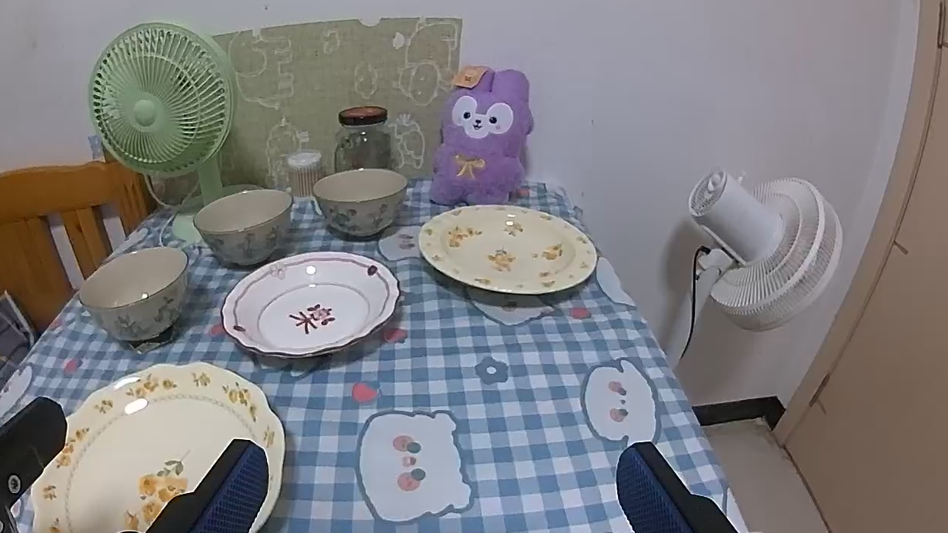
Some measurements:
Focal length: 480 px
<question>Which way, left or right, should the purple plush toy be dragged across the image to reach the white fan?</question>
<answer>Right</answer>
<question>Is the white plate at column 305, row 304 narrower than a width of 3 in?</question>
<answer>No</answer>
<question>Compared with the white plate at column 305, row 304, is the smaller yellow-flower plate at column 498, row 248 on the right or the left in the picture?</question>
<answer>Right</answer>
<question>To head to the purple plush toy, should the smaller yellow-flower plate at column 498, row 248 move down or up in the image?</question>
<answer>Up</answer>
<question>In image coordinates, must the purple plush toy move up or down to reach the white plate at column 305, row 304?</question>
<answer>Down</answer>
